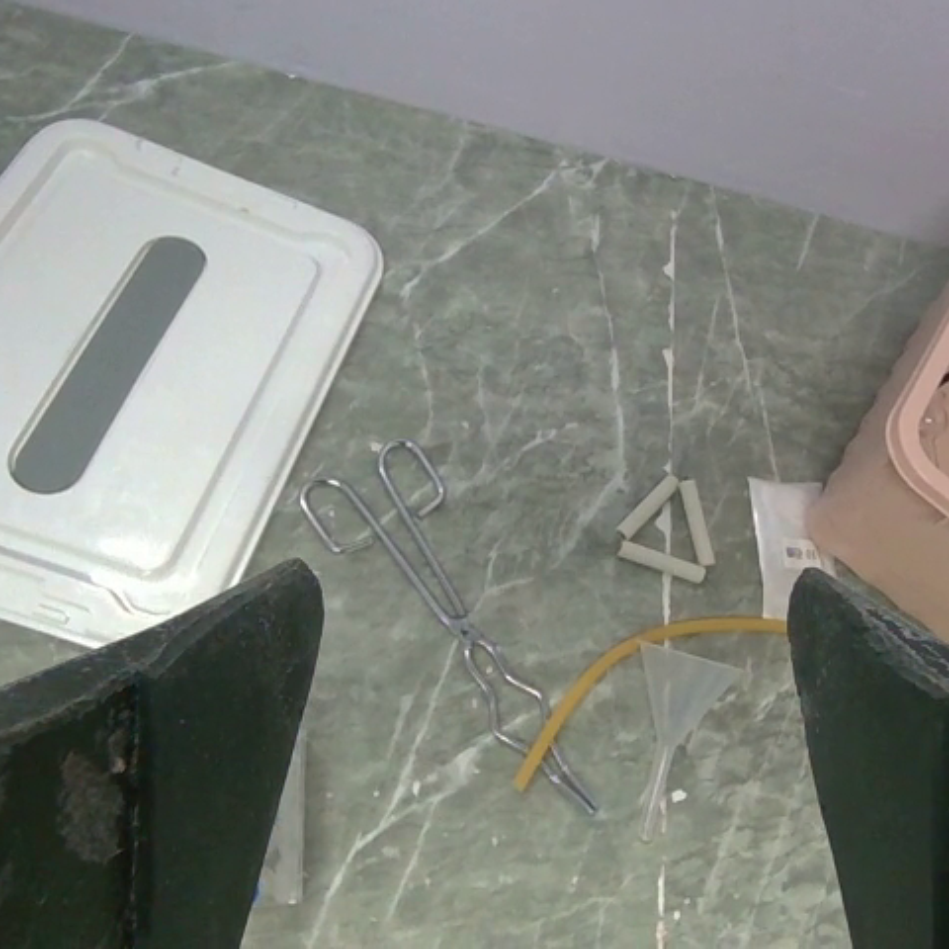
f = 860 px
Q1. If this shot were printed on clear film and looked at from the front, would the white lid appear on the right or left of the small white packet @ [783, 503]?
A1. left

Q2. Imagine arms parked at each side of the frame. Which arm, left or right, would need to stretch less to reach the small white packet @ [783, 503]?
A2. right

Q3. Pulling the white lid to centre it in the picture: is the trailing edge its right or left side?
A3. left

